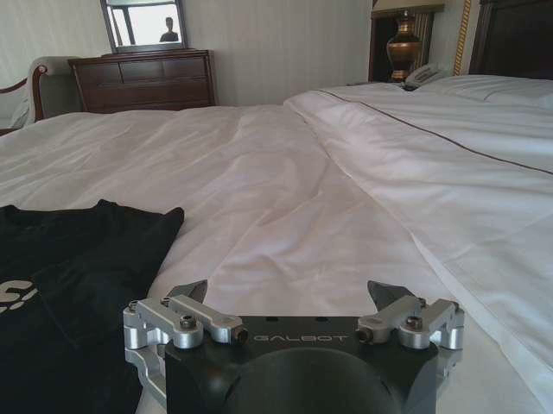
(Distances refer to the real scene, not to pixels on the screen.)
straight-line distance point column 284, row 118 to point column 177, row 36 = 2.544 m
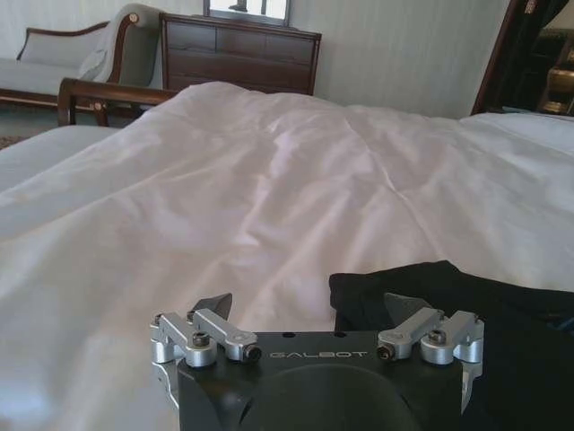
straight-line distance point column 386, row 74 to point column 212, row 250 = 3.227 m
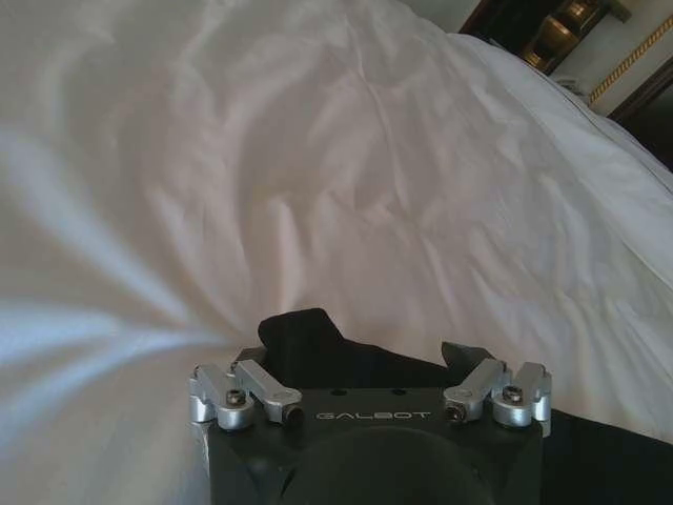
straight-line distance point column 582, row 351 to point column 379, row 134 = 0.295 m
